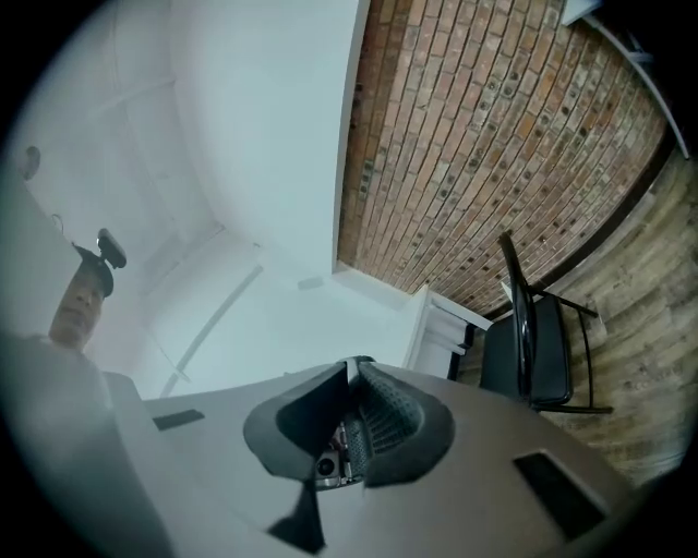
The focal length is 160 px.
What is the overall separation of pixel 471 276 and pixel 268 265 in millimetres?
1672

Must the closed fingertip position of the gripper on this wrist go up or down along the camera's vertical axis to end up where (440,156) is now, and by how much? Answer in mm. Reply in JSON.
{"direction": "up", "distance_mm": 597}

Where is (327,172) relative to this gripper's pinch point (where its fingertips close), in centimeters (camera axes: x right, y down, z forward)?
(-11.0, -58.8, 60.4)

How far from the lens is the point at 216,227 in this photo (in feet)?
5.42

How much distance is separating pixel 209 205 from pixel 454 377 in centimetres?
308.1

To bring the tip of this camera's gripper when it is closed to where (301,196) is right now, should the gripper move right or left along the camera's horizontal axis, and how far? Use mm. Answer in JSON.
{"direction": "left", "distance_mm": 293}

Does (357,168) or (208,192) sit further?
(208,192)

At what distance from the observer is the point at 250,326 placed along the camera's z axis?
1.20m

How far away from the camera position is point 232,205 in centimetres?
127.6

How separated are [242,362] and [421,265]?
4.931ft

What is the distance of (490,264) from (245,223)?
2.02 meters

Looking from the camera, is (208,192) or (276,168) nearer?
(276,168)

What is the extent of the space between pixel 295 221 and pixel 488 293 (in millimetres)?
1443

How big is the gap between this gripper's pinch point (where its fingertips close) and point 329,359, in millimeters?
1160

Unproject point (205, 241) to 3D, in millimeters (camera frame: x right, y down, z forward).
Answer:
(-1768, -497, 1573)

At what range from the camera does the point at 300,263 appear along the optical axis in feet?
4.88

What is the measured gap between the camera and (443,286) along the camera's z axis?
43.50 inches

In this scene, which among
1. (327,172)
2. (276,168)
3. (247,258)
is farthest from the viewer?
(247,258)

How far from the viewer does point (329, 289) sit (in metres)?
1.40

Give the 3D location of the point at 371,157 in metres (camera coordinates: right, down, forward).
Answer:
(0.096, -0.618, 0.695)

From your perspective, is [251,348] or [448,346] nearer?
[251,348]

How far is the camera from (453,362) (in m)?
1.22

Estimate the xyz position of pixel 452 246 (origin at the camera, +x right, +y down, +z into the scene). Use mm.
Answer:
(579, -206, 854)

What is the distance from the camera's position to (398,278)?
1.28 meters

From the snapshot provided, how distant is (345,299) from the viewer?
1363mm

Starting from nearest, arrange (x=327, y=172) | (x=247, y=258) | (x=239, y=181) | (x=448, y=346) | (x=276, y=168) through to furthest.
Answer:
1. (x=327, y=172)
2. (x=276, y=168)
3. (x=239, y=181)
4. (x=448, y=346)
5. (x=247, y=258)

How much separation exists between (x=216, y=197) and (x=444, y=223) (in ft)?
6.65
